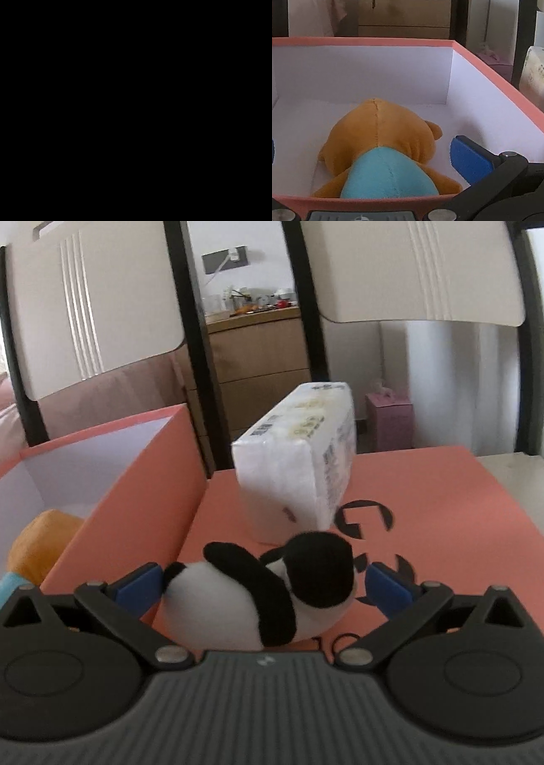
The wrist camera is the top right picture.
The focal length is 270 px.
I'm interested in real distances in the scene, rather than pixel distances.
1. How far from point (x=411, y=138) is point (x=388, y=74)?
Around 19.3 centimetres
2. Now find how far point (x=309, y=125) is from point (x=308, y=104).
Around 6.3 centimetres
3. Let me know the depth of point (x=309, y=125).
Around 37.9 centimetres
